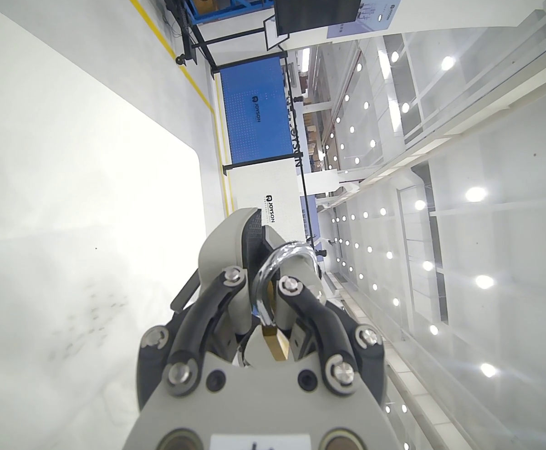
measured depth of point (482, 251)	4.0 metres
point (189, 87) depth value	2.4 metres
real distance point (235, 63) to point (189, 87)	1.3 metres
depth offset point (156, 96) relative to point (98, 368)	1.5 metres
point (496, 300) depth from viewpoint	3.8 metres
camera depth of point (235, 63)	3.2 metres
depth to point (267, 107)	3.2 metres
